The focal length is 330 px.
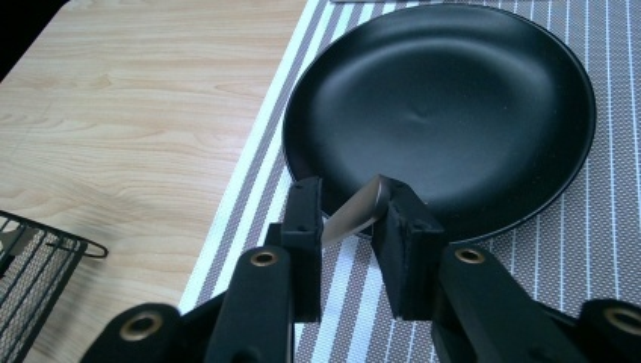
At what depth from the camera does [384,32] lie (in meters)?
0.285

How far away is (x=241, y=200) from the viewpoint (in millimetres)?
281

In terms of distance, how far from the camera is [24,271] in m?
0.324

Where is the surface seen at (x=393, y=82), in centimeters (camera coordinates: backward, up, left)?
(-27.6, 8.3, -6.2)

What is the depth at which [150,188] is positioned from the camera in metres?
0.319

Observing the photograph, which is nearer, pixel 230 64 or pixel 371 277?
pixel 371 277

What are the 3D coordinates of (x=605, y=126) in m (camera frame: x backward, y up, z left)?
(-0.221, 0.037, -0.193)

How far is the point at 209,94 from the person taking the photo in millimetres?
354

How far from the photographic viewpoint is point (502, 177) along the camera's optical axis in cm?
21.6

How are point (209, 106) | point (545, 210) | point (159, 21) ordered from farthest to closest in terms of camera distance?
point (159, 21)
point (209, 106)
point (545, 210)

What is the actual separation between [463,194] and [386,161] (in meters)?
0.059

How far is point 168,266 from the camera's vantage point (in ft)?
0.901

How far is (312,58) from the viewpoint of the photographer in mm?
332

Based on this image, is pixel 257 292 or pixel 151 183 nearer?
pixel 257 292

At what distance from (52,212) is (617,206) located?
1.607 feet

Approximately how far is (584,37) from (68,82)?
0.593m

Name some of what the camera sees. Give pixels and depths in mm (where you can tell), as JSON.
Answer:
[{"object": "black plate", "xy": [454, 97], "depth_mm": 254}, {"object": "shiny utensil handle", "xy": [356, 212]}]

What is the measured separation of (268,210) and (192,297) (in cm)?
8.8
